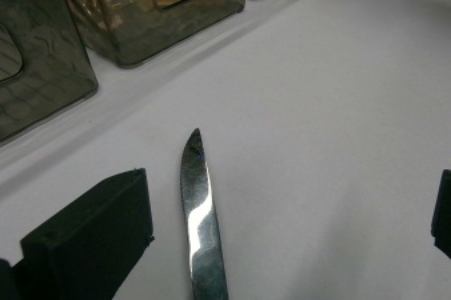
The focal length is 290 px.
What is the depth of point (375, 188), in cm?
16.7
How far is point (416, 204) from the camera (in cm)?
16.3
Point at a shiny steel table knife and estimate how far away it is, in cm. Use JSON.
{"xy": [202, 234], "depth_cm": 13.3}
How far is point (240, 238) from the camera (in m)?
0.138
